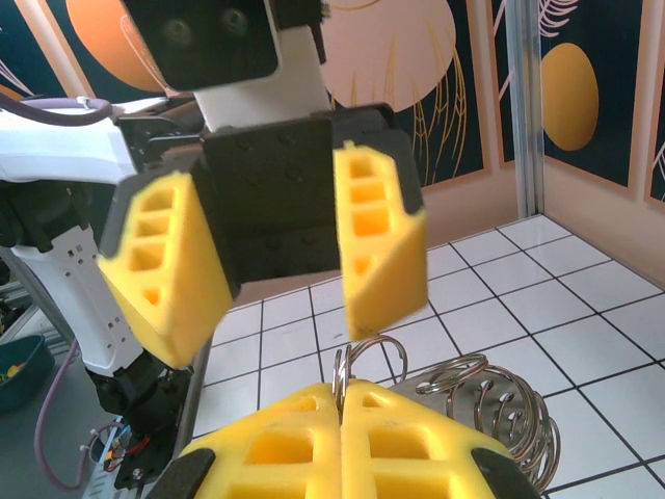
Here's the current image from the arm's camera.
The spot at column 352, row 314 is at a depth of 4.0 inches.
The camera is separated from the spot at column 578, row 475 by 15.8 inches.
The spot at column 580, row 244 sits 28.2 inches from the camera.
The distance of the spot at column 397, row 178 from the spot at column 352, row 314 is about 1.9 inches.
